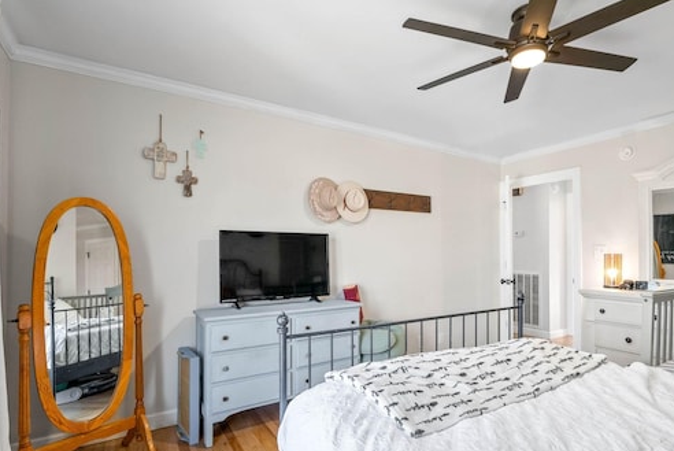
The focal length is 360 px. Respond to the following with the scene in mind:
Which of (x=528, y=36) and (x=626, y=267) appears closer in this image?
(x=528, y=36)

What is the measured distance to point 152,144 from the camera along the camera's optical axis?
2732 mm

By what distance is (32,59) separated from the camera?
245 centimetres

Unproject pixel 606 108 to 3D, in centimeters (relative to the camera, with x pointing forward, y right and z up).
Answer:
(299, 229, 98)

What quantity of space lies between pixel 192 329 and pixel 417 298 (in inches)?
85.6

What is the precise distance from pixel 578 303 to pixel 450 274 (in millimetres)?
1347

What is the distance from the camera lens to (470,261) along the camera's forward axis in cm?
417

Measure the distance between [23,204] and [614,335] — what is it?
13.6 feet

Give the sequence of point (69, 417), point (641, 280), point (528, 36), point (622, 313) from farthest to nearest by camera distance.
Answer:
1. point (641, 280)
2. point (622, 313)
3. point (69, 417)
4. point (528, 36)

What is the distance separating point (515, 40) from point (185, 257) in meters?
2.46

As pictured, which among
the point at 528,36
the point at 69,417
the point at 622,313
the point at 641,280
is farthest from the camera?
the point at 641,280

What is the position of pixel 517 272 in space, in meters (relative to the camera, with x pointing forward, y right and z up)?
(5.32, 2.76, -0.72)

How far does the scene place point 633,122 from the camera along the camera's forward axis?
10.7 feet

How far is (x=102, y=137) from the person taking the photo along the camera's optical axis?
2.60 m

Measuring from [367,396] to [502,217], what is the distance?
3642 mm

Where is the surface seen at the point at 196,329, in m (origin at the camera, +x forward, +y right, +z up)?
(2.71, -1.01, -0.77)

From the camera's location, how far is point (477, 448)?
0.94 m

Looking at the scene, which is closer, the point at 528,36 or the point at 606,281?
the point at 528,36

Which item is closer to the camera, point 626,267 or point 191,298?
point 191,298

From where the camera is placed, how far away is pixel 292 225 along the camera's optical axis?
10.4 feet

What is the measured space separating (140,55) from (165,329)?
1.81 meters

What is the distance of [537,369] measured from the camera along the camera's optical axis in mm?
1472

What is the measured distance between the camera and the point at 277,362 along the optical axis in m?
2.55
